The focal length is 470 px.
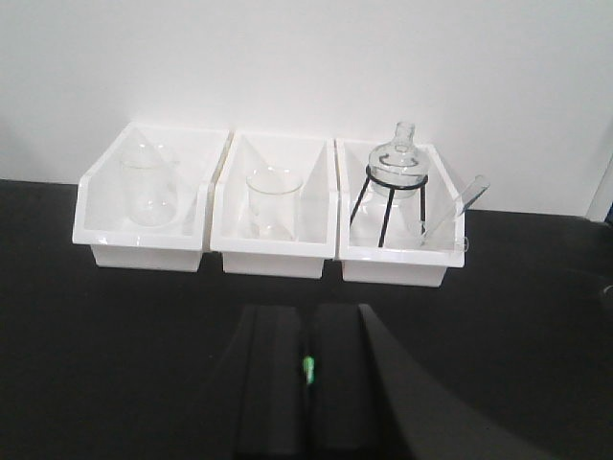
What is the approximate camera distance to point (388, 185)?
1.935 ft

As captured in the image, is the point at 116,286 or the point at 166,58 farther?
the point at 166,58

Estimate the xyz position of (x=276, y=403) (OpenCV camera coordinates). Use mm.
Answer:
(-5, 32, 79)

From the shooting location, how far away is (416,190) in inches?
24.48

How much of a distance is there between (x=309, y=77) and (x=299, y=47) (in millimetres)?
44

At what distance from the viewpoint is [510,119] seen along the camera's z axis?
0.722 metres

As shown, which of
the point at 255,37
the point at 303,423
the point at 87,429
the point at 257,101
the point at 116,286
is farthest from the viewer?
the point at 257,101

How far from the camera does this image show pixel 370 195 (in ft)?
2.127

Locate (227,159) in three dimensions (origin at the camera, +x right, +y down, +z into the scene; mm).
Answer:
(-109, -75, 653)

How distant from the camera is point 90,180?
0.580m

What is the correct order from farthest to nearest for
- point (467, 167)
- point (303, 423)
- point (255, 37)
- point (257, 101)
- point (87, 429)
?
point (467, 167) > point (257, 101) > point (255, 37) > point (87, 429) > point (303, 423)

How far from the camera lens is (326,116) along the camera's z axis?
0.722 meters

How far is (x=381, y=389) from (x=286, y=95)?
0.658 meters

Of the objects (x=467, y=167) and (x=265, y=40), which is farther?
(x=467, y=167)

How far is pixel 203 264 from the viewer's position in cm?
62.8

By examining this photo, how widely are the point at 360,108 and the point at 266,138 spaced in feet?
0.493

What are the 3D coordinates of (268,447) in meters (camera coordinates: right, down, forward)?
(-0.006, 0.034, 0.070)

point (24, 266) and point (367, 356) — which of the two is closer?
point (367, 356)

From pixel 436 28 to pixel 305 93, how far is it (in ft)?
0.661

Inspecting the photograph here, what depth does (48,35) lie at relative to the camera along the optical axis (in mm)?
660

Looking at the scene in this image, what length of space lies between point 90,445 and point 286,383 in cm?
41.1

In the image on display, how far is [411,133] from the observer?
23.28 inches

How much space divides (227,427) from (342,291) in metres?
0.536
